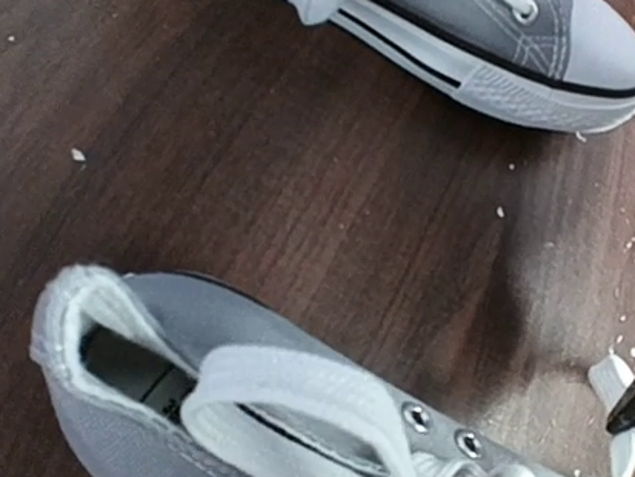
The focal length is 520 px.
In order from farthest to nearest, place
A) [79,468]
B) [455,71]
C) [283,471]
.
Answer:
1. [455,71]
2. [79,468]
3. [283,471]

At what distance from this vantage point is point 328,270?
0.543ft

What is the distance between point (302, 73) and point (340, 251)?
2.61 inches

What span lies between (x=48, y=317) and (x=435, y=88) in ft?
0.56

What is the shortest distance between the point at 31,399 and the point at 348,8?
16.4 centimetres

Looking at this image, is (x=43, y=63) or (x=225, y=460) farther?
(x=43, y=63)

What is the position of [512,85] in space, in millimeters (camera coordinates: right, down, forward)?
(70, -56, 173)

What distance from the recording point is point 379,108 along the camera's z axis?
186 mm

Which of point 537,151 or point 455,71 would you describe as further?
point 537,151

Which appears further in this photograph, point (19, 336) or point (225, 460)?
point (19, 336)

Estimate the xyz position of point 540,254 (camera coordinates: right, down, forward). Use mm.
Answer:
(88, 6, 191)

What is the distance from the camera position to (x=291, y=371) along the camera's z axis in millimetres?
70

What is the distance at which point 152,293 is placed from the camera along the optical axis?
0.336 feet

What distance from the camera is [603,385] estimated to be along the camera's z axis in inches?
7.26

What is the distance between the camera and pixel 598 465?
17.6cm

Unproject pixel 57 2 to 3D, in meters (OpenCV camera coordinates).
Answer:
(-0.097, -0.084, 0.161)

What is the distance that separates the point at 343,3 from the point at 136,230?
104 millimetres

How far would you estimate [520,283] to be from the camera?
18.5cm

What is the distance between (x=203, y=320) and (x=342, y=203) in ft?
0.28

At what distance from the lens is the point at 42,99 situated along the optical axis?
152 mm

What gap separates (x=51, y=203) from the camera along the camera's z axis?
14.6cm

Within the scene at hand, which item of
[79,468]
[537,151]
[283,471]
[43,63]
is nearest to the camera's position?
[283,471]

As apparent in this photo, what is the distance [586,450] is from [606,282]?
2.87 inches
